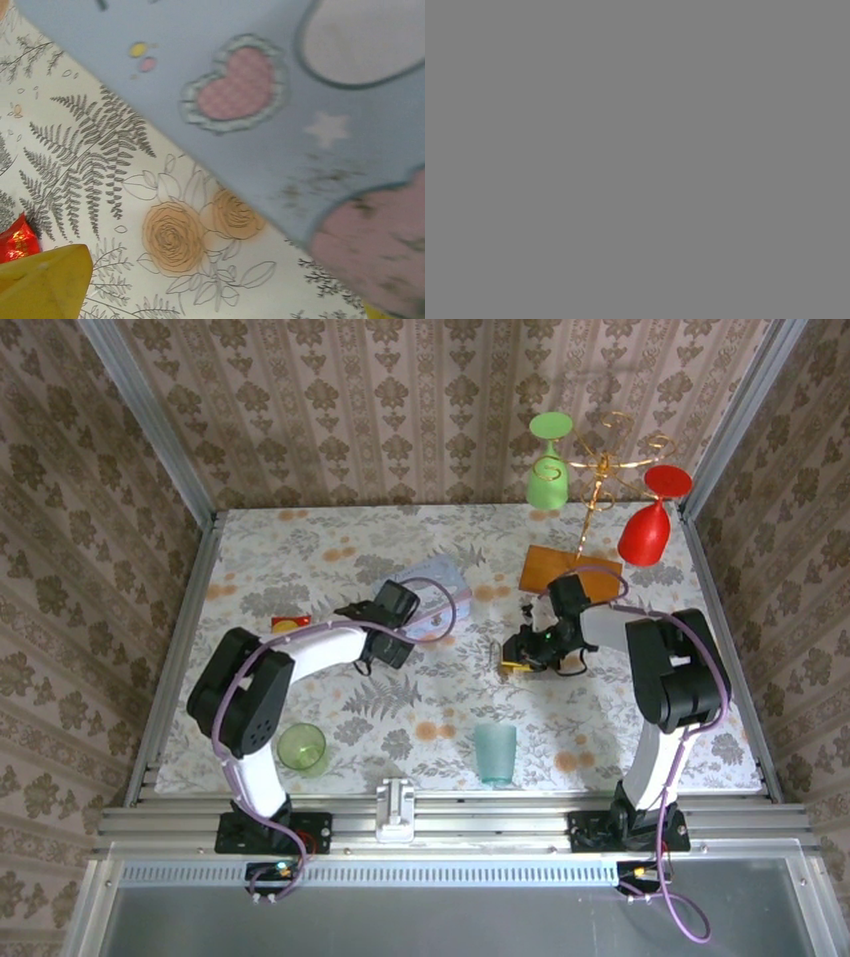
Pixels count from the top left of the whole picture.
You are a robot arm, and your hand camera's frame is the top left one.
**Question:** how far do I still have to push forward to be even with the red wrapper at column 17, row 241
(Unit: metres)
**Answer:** ~0.065 metres.

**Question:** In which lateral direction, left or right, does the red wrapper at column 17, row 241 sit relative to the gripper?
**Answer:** Left.

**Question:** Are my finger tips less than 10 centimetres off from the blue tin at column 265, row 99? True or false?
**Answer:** True.

